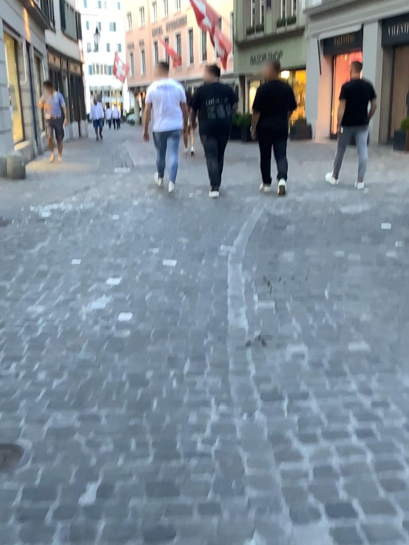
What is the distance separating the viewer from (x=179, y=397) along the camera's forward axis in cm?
256

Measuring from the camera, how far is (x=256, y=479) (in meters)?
2.00

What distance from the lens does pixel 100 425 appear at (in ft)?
7.55

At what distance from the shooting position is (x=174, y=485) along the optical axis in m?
1.96

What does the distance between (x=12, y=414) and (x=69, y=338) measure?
83 cm

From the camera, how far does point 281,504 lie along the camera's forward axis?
188 centimetres

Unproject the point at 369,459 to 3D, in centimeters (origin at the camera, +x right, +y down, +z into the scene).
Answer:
(56, 64, 209)

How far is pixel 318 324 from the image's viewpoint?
3.40 meters

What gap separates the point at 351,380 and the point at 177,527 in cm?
120

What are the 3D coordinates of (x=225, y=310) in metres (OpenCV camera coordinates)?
(0.13, 0.23, 3.69)

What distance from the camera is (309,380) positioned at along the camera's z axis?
107 inches

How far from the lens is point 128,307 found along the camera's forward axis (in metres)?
3.70

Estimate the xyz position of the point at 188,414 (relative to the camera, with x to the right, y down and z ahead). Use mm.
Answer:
(-65, 569, 2412)

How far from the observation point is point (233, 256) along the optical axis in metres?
4.94

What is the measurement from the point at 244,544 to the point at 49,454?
2.55 feet
